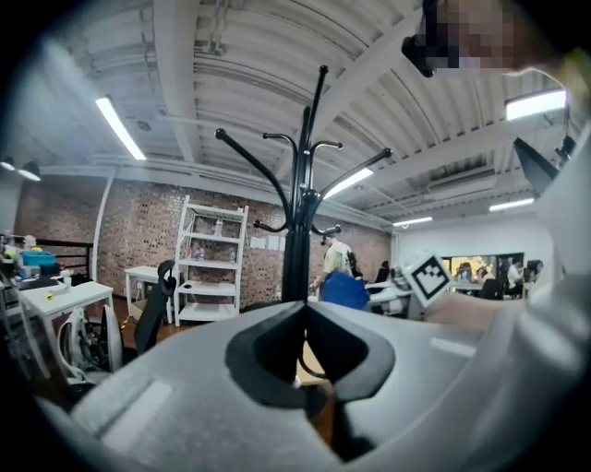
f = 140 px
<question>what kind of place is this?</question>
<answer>indoor workshop or open office</answer>
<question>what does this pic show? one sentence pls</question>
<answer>A wide-angle gripper camera view of a black coat stand in a large room with a brick wall, white shelves and tables, and people in the background.</answer>
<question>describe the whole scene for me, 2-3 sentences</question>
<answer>Fisheye view over a pale gripper with dark curved jaws, with a black coat rack standing right behind them. Further back there's a white shelf unit against a brick wall, white tables on the left, and a few people in the background on the right. A black-and-white square marker is visible right of center, and part of the top right is pixelated.</answer>
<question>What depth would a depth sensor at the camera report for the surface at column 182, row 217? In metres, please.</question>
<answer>1.61 metres</answer>
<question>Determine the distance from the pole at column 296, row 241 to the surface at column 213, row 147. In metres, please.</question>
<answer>2.63 metres</answer>
